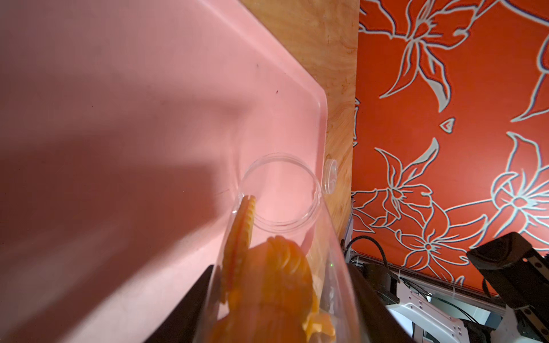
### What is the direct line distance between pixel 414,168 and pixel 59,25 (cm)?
80.2 cm

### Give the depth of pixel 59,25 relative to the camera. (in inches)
2.4 in

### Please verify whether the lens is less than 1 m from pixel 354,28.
Yes

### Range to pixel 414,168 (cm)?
65.5 cm

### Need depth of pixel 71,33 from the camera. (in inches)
2.5 in

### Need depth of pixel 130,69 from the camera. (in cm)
7.8 cm

